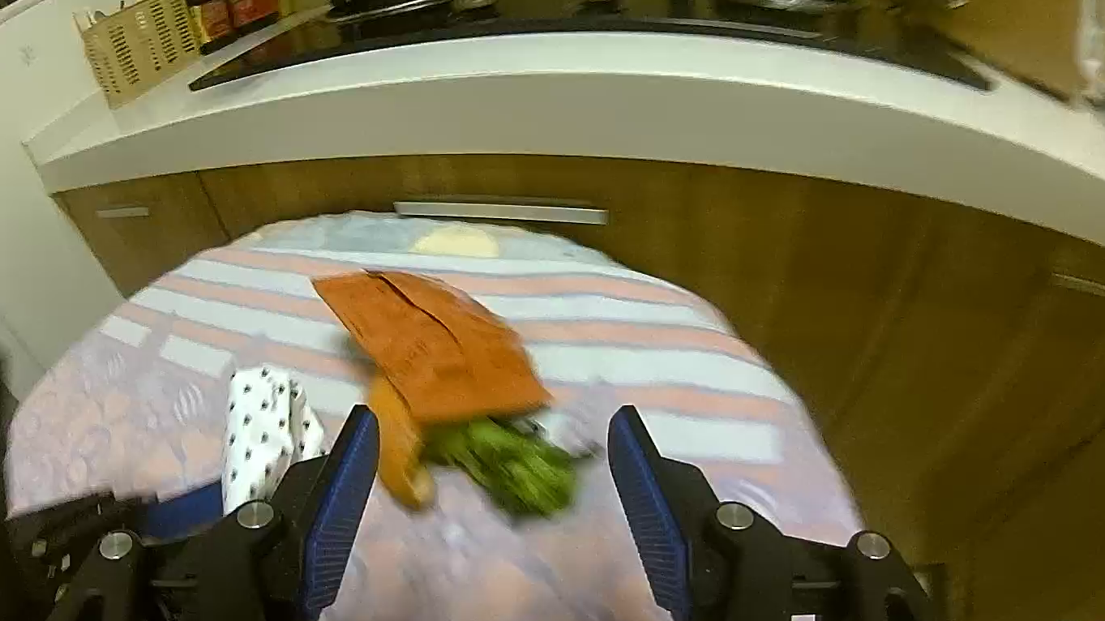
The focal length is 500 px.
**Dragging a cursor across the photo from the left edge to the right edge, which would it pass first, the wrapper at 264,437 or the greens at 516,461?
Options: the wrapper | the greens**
the wrapper

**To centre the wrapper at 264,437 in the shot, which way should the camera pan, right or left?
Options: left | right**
left

